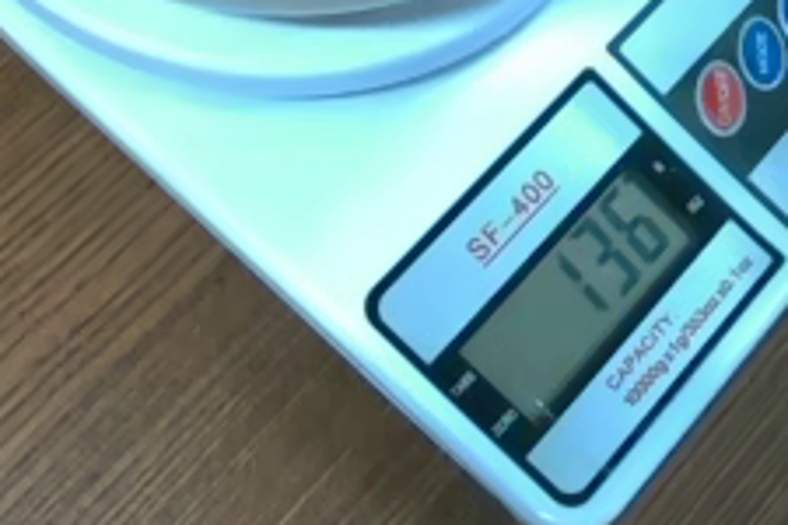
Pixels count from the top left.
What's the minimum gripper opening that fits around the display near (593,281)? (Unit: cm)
About 2 centimetres.
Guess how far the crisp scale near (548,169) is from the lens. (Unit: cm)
About 22 centimetres.
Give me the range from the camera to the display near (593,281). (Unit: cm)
About 22 centimetres.
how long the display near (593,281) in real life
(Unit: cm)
About 5 centimetres.
